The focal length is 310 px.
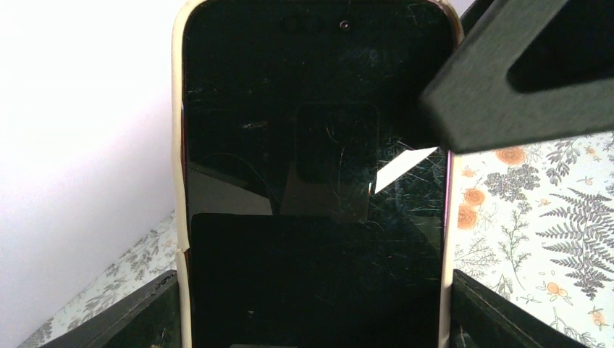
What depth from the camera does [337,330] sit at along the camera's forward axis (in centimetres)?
8.6

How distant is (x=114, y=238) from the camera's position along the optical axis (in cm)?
48.4

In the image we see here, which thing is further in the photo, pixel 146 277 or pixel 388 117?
pixel 146 277

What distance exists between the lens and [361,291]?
8.4 centimetres

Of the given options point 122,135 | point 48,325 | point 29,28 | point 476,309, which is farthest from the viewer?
point 48,325

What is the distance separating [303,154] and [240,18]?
0.037m

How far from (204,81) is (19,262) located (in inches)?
19.28

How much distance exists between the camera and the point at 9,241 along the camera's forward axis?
0.379 meters

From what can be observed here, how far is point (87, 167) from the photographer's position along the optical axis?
0.408 metres

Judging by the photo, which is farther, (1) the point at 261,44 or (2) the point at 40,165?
(2) the point at 40,165

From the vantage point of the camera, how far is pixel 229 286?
8.5 centimetres

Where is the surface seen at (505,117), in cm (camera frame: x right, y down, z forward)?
(4.1, -1.1, 6.5)

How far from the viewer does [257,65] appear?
78 mm

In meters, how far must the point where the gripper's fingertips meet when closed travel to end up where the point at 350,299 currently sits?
0.014

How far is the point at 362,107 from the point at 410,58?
0.055ft

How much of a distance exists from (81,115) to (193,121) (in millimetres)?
387

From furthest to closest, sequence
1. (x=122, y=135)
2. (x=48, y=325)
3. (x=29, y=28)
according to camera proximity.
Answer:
(x=48, y=325) → (x=122, y=135) → (x=29, y=28)

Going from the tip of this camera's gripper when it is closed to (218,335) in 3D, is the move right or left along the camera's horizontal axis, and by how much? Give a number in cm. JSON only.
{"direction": "left", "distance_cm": 2.7}

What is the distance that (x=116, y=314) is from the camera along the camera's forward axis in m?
0.064

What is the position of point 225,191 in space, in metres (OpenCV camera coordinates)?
(-0.022, 0.005, 0.082)

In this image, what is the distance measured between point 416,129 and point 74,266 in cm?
55.0

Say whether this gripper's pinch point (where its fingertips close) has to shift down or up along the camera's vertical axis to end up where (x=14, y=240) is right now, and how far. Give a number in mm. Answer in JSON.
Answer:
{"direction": "down", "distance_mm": 48}

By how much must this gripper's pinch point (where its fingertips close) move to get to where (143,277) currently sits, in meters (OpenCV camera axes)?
(-0.254, 0.125, 0.382)

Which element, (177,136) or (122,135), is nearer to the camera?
(177,136)

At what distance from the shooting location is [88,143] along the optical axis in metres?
0.396

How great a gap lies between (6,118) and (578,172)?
727 mm

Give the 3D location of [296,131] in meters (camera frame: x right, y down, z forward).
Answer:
(-0.003, -0.010, 0.080)
